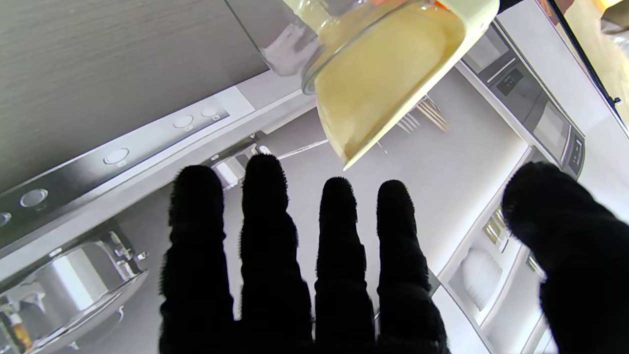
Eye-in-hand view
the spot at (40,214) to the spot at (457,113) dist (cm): 77
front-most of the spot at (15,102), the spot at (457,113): spot at (15,102)
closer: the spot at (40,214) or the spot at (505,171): spot at (40,214)
